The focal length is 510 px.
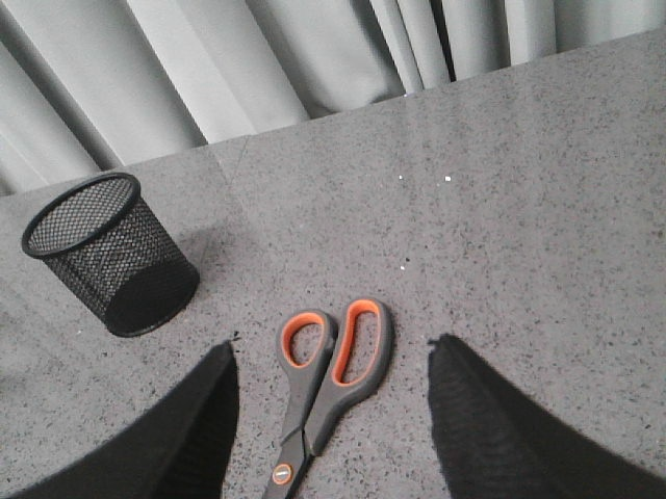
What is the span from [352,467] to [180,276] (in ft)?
0.68

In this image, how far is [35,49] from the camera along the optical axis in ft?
1.88

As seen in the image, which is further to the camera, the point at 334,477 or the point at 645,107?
the point at 645,107

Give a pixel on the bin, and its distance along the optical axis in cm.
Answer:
(110, 255), 34.8 cm

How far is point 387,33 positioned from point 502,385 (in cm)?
50.4

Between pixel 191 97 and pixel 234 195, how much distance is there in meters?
0.15

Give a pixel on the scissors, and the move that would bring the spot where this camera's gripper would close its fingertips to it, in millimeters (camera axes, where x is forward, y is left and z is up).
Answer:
(327,384), offset (178, 6, -52)

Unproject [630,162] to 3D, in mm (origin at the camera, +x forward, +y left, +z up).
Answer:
(364, -207, 54)

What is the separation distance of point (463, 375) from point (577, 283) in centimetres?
24.3

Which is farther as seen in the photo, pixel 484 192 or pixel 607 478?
pixel 484 192

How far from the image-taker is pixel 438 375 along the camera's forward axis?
106 millimetres

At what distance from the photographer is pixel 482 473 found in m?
0.08

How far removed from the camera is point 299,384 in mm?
301

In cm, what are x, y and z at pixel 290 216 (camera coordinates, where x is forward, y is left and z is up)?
(45.0, 4.1, 1.9)

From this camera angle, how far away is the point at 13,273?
0.53 metres

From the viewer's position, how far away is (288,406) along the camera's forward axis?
293mm

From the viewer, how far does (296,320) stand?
1.121 ft

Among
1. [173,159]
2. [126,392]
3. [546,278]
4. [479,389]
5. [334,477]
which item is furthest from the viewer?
[173,159]

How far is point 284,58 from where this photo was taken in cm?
57.4
